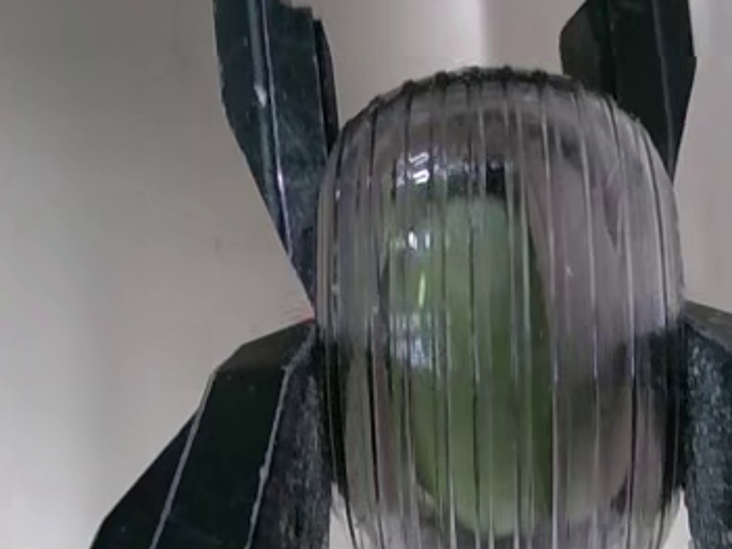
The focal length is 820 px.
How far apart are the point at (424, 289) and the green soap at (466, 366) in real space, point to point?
About 0.9 centimeters, straight-line.
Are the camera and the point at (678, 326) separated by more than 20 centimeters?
no
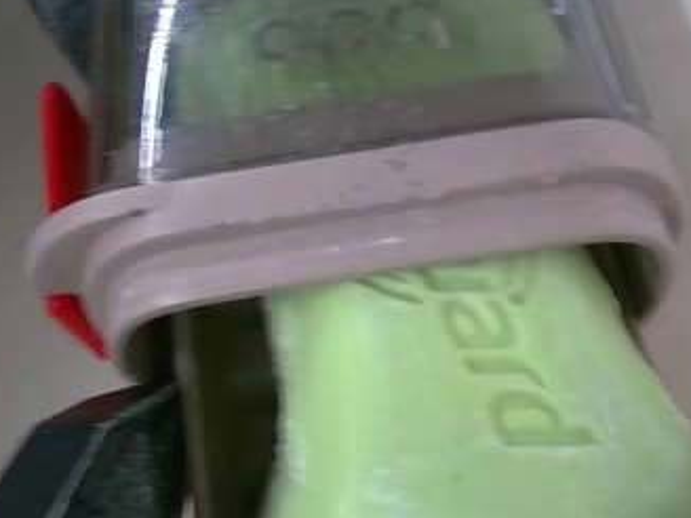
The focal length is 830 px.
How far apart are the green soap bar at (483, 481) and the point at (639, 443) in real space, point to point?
About 1.5 centimeters, straight-line.
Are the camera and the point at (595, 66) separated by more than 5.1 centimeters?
yes
